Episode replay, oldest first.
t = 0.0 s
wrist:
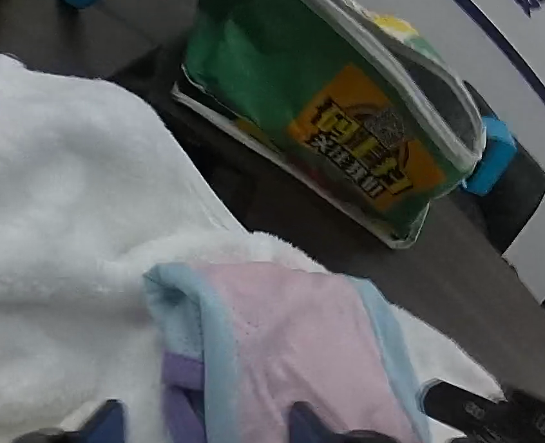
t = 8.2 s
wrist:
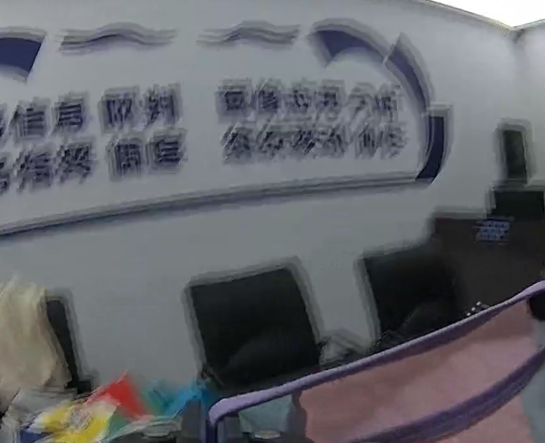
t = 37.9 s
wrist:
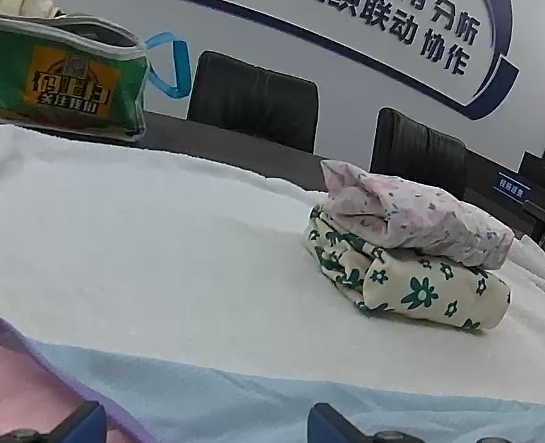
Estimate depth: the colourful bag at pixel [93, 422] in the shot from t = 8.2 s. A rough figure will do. 0.71 m
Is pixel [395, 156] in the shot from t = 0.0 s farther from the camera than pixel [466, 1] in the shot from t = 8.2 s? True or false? false
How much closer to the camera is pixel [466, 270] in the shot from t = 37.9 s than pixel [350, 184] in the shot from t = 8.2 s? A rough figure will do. 2.82 m
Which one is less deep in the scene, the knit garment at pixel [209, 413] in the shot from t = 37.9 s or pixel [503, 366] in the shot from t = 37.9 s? the knit garment at pixel [209, 413] in the shot from t = 37.9 s
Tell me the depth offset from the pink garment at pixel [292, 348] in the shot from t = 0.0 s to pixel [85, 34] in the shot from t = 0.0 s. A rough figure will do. 0.18 m
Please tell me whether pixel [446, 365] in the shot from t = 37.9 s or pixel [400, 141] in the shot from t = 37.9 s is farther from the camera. pixel [400, 141] in the shot from t = 37.9 s
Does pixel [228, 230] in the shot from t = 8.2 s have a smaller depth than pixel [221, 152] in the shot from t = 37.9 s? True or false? false
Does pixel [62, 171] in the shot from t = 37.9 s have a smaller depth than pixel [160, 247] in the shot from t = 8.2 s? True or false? true
